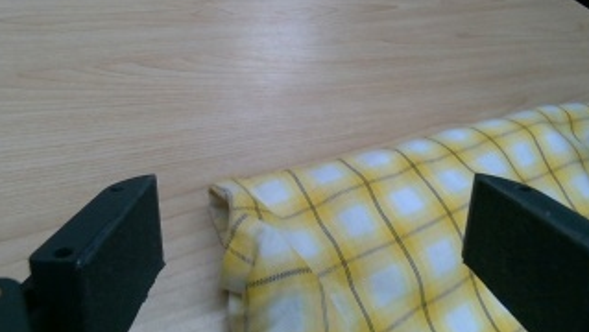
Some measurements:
distance from the point at (451, 93) to the point at (119, 146)?
A. 9 inches B. 15 inches C. 6 inches D. 4 inches
Answer: A.
Which is nearer to the camera, would you say: the point at (119, 146) or the point at (100, 211)?
A. the point at (119, 146) B. the point at (100, 211)
Answer: B.
Tell me how far it is between the point at (582, 113) and the point at (132, 224).
A. 18 inches B. 8 inches C. 12 inches
Answer: C.
Judging from the image, how far is the point at (100, 211) from the point at (252, 220)?
A. 2 inches B. 7 inches C. 3 inches D. 1 inch
Answer: C.
is the camera less than 6 inches away from the point at (132, 224)
A. Yes B. No
Answer: A.
How far off is the point at (8, 58) from whoever took this picture?
A. 17 inches B. 9 inches
Answer: B.
